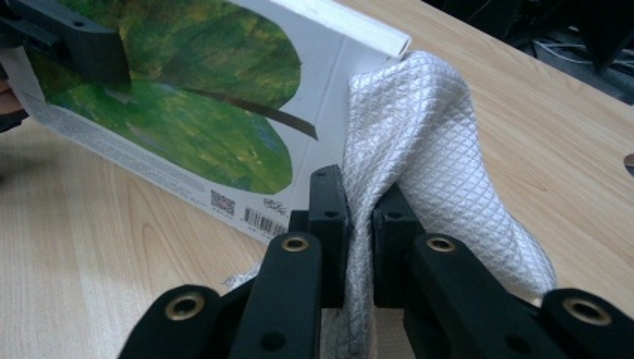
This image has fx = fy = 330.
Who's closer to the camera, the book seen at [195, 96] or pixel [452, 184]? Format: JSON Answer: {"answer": "pixel [452, 184]"}
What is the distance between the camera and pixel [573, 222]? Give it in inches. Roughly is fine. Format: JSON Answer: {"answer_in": 10}
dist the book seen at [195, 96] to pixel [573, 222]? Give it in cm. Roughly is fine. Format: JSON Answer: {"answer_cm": 28}
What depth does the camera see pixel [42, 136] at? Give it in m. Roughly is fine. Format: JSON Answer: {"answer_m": 0.29}
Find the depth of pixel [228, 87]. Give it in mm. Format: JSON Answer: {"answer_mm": 120}
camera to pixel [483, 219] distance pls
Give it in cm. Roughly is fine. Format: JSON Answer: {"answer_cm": 9}
